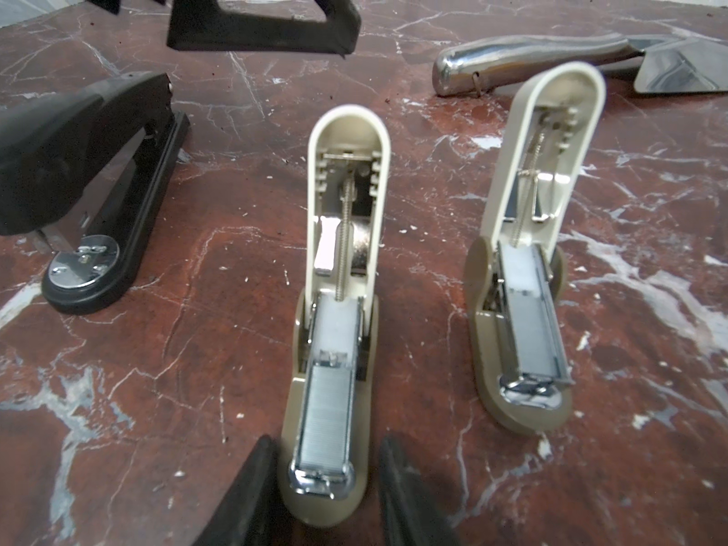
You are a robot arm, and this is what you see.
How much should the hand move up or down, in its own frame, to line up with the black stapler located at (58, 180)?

up 2.6 in

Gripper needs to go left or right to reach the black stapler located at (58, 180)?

left

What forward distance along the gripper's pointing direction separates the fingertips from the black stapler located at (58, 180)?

approximately 2.0 in

